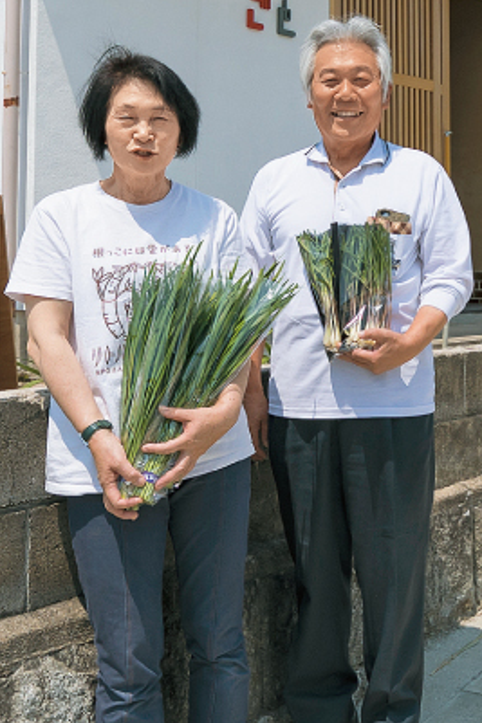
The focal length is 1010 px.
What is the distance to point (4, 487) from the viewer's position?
2479mm

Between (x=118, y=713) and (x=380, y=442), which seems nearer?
(x=118, y=713)

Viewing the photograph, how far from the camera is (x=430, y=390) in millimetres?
2856

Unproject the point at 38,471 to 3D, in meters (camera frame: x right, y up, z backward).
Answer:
(-0.52, -0.28, -2.56)

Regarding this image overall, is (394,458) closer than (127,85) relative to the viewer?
No

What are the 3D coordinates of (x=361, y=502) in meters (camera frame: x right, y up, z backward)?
(0.33, -0.38, -2.77)

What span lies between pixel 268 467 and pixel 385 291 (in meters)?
0.87

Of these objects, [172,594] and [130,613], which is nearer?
[130,613]

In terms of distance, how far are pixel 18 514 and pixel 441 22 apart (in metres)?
6.46

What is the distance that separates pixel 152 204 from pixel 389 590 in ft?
4.08

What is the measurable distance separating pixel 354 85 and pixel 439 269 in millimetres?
539

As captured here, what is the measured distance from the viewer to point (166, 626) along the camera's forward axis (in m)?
2.71

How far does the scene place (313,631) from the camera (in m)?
2.87

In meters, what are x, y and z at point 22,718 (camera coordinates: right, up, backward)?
(-0.52, -0.85, -2.35)

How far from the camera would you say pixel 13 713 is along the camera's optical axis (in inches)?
91.9

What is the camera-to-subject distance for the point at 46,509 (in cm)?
257

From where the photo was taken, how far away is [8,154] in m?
5.35

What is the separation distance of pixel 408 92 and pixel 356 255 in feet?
18.0

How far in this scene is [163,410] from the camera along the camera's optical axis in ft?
7.34

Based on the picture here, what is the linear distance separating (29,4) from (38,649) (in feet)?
13.1

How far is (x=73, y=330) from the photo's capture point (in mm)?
2369
